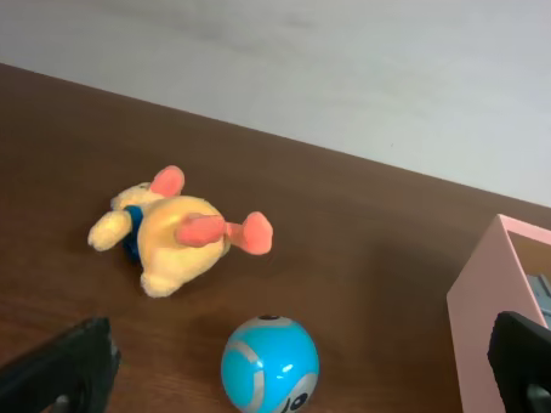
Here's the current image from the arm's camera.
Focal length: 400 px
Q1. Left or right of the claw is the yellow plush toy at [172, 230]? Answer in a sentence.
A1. To reach the yellow plush toy at [172, 230], the hand has to go left.

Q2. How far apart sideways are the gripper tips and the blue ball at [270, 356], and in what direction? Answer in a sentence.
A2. The arm's lateral step to align the jaws with the blue ball at [270, 356] is 20 millimetres to the left.

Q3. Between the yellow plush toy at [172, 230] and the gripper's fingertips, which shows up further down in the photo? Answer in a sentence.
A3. The gripper's fingertips are further down in the photo.

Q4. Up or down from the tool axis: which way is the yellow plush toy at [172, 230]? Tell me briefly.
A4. The gripper should go down.

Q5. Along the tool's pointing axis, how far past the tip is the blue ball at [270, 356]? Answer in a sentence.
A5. Counting only the direction the gripper points, the blue ball at [270, 356] is ahead of the jaw tips by 84 millimetres.

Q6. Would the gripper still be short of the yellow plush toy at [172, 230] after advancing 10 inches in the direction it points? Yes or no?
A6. no

